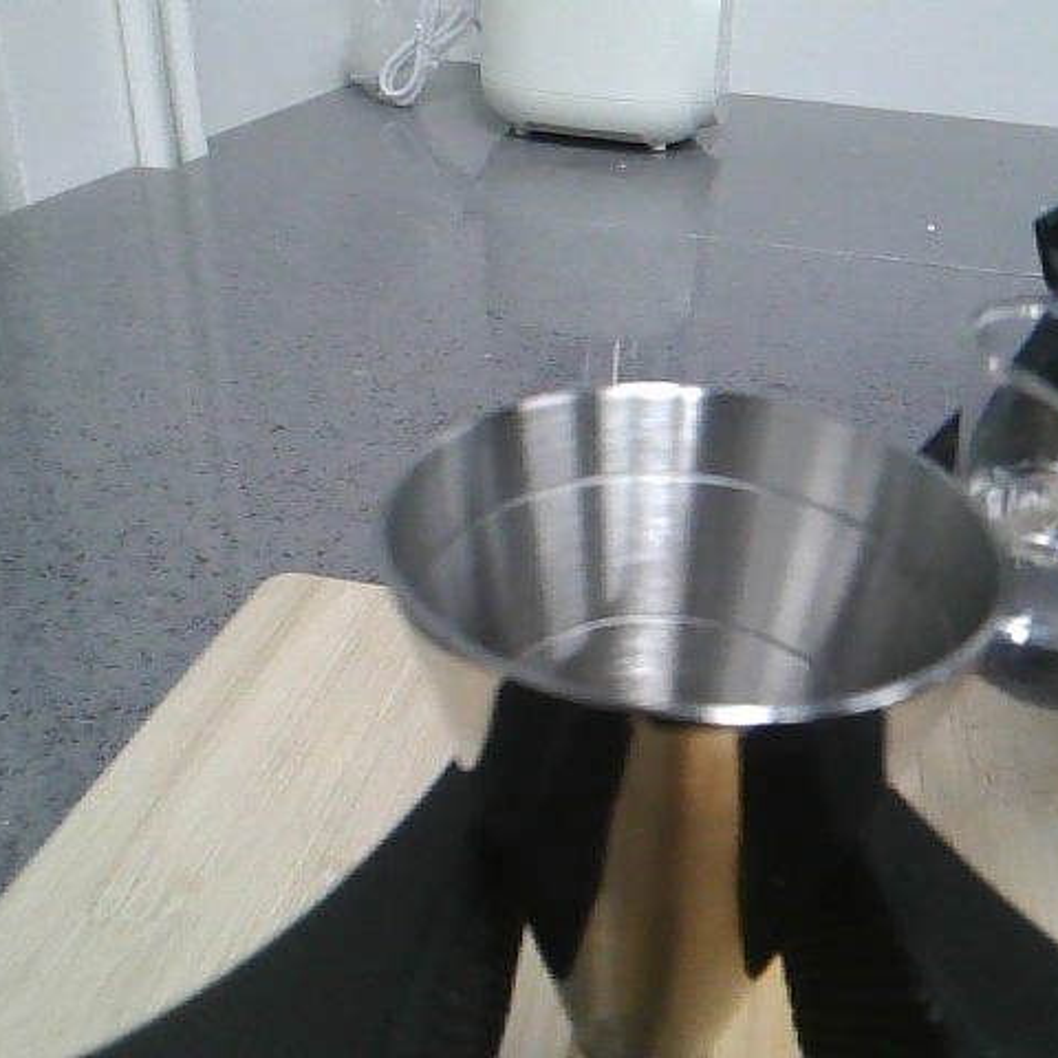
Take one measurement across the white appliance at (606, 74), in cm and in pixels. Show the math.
True size ≈ 20.5 cm
Edge pixels: (481, 74), (726, 74)
Size in the image = 726 − 481 = 245 px
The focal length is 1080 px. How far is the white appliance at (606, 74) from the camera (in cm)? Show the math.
Distance = focal length × true size / size in the image = 1080 × 20.5 / 245 = 90.4 cm
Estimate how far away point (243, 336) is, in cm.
51.8
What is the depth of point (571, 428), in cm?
10.1
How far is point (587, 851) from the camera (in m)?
0.08
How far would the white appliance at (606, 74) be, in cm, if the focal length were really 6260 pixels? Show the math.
Distance = focal length × true size / size in the image = 6260 × 20.5 / 245 = 523.8 cm
